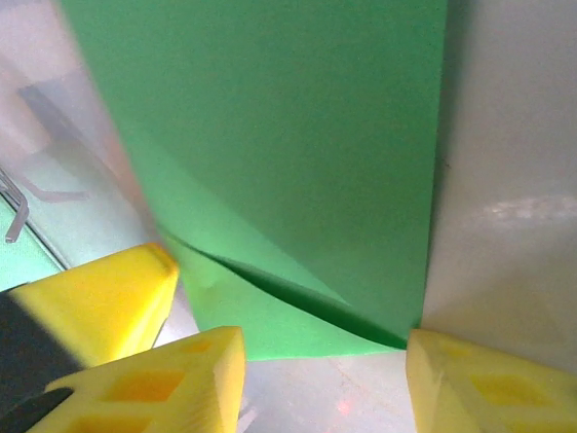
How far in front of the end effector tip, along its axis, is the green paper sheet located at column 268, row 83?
0.008 m.
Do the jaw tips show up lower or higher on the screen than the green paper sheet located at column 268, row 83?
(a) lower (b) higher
(a) lower
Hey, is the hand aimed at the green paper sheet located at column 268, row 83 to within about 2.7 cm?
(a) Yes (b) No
(b) No
